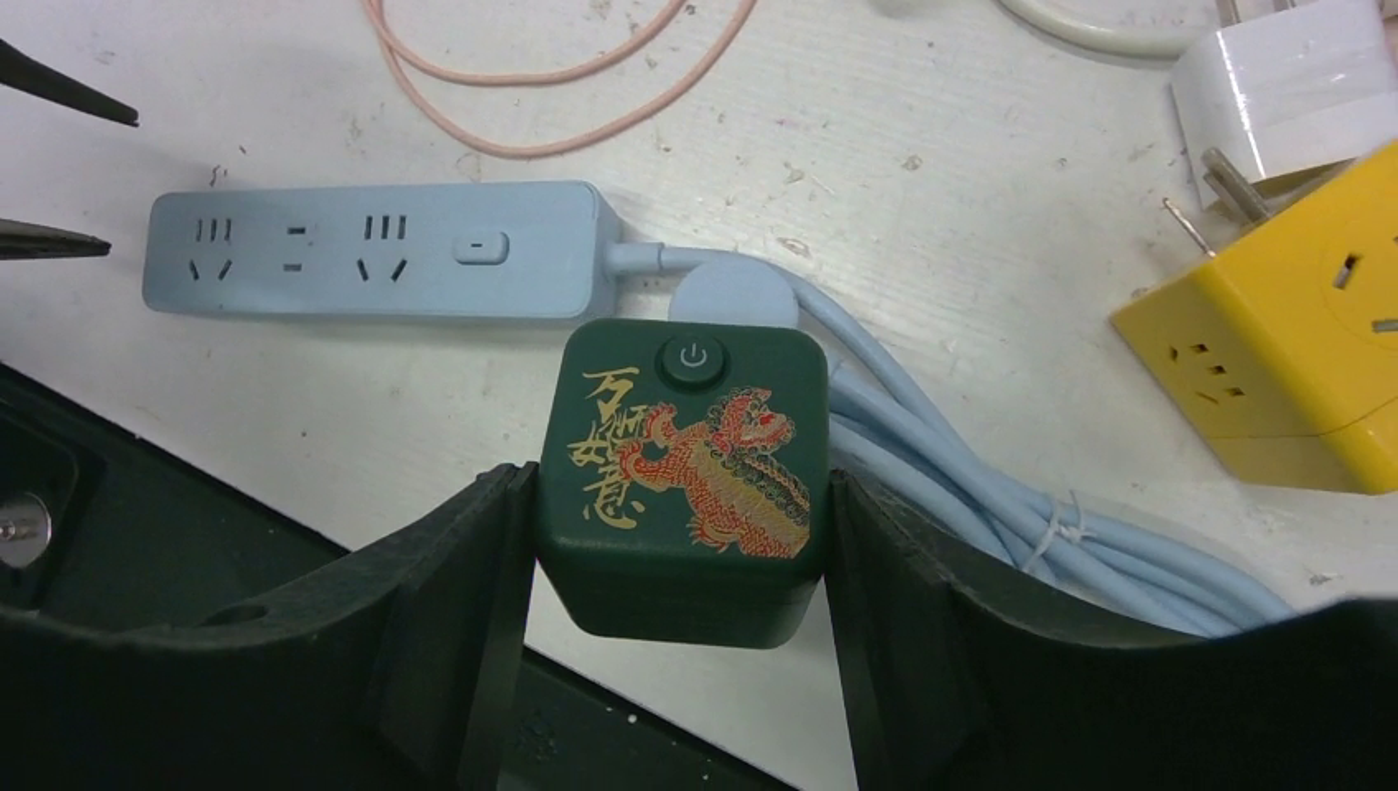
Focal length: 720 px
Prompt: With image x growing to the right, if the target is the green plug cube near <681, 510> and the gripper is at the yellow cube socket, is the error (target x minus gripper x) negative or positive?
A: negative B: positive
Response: A

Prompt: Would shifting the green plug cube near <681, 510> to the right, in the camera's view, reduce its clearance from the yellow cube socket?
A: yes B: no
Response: A

